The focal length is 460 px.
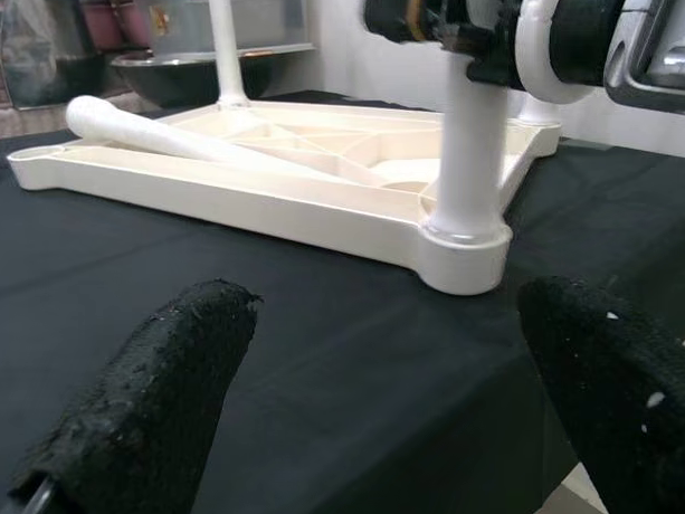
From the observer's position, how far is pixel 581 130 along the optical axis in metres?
0.61

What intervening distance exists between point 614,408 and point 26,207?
0.51 m

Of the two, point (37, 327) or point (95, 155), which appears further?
point (95, 155)

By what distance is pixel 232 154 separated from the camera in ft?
1.49

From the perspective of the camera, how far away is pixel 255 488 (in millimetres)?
172

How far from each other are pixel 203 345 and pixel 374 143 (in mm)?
475

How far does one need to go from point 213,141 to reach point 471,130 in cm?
30.7

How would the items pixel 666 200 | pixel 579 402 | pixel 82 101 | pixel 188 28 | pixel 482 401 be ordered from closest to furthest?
pixel 579 402, pixel 482 401, pixel 666 200, pixel 82 101, pixel 188 28

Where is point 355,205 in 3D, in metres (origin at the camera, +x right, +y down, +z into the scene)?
(0.010, -0.037, 0.327)

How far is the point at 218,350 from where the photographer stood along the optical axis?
81mm

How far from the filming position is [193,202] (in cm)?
39.2

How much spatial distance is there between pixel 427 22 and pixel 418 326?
155mm

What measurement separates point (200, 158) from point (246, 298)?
403 millimetres

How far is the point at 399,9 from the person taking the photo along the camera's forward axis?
0.699 feet

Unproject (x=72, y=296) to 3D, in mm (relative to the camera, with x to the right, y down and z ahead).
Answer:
(-176, 26, 298)

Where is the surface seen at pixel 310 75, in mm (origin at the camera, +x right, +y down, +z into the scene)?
(-72, -402, 1009)

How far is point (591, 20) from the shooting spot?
0.18 meters

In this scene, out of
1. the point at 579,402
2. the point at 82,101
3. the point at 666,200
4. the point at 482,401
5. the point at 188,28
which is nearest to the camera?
the point at 579,402

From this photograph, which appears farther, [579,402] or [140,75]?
[140,75]

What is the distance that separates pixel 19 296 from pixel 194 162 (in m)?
0.18

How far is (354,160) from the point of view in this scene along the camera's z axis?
50.1 centimetres

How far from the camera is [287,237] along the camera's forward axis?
353 mm

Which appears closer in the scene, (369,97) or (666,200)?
(666,200)
